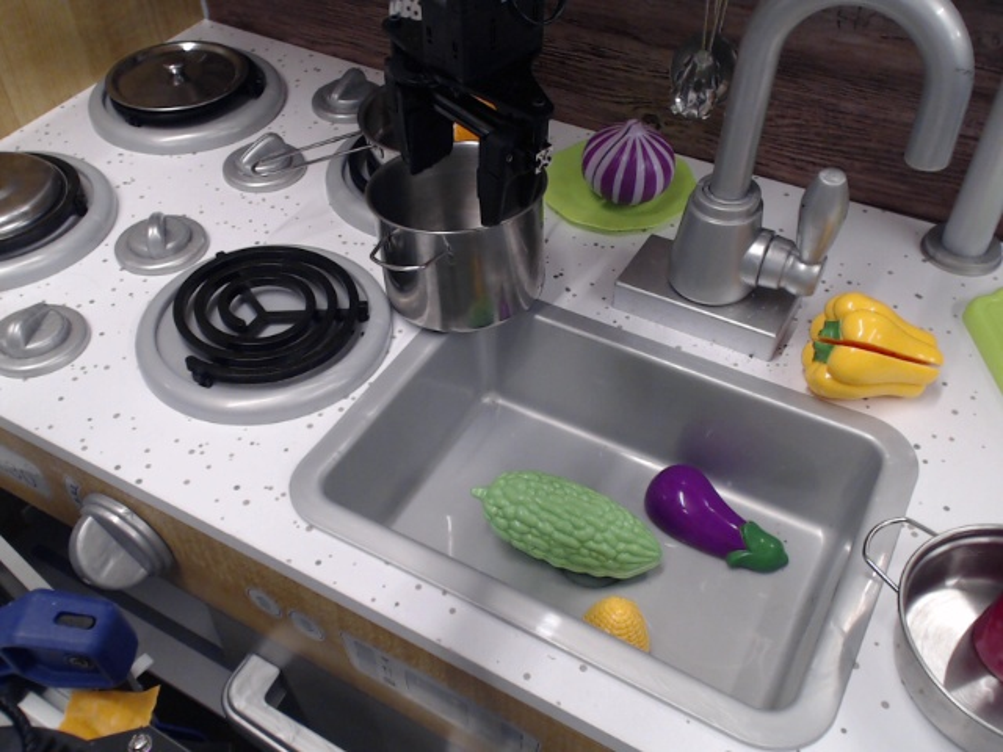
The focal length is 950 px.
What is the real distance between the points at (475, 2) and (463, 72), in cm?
3.0
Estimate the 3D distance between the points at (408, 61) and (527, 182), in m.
0.076
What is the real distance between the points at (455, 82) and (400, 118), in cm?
5.1
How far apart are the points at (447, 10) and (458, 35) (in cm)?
1.0
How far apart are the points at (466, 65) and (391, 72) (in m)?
0.054
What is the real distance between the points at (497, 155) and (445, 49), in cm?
4.8
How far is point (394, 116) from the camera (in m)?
0.446
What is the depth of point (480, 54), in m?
0.391
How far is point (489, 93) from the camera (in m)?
0.394
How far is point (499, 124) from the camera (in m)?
0.410
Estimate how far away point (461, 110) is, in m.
0.419
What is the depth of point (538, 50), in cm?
41.6
